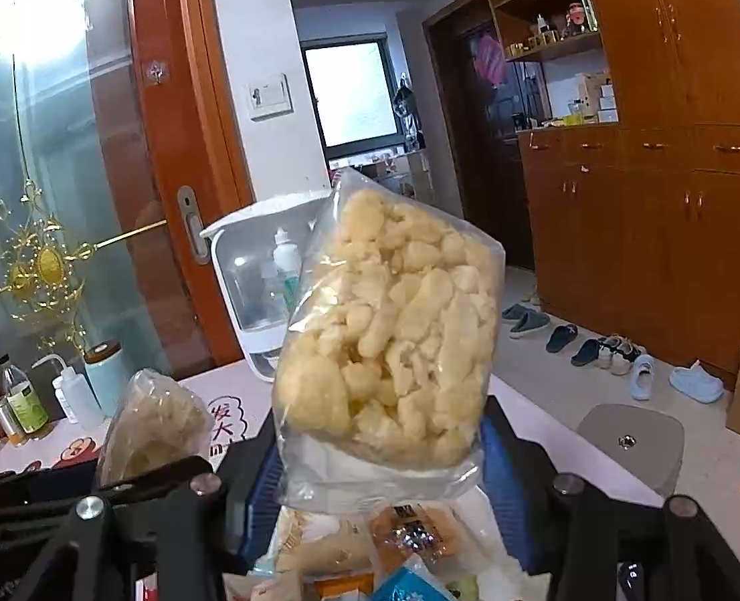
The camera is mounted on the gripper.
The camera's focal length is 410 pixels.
### Range to the surface at column 88, row 323 in metres? Return JSON.
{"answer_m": 0.75}

### How far is the surface at column 402, row 158 from the surface at column 195, row 238 in metres? Return JSON.
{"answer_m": 2.85}

### does the surface at column 402, row 158 sit closer to the lens than the surface at column 195, row 238 does
Return JSON.
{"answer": false}

